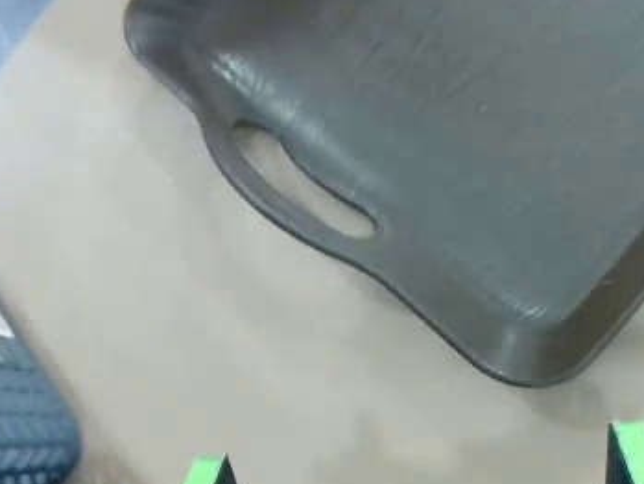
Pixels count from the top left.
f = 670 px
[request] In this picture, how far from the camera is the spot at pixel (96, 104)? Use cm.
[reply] Approx. 36.7 centimeters.
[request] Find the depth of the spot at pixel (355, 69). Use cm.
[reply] Approx. 30.9 centimeters.
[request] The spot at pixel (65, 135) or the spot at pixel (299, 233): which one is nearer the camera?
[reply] The spot at pixel (299, 233).
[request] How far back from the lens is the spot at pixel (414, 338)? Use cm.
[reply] Approx. 28.0 centimeters.
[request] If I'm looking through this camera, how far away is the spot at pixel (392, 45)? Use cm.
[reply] Approx. 30.5 centimeters.
